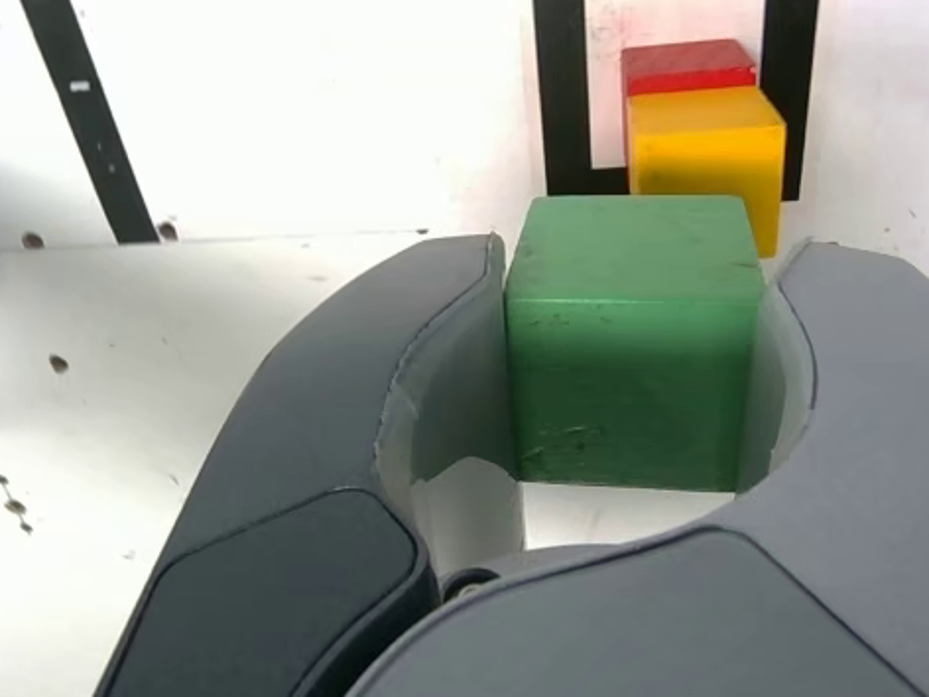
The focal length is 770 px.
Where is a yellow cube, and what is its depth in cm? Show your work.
Position in the image: (695, 140)
Edges: (630, 172), (782, 172)
Apparent size = 782 − 630 = 152 px
True size ≈ 4.0 cm
Distance = focal length × true size ÷ apparent size = 770 × 4.0 ÷ 152 = 20.3 cm
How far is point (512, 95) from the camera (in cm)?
28.6
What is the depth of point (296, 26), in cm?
27.9
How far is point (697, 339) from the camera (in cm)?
11.1
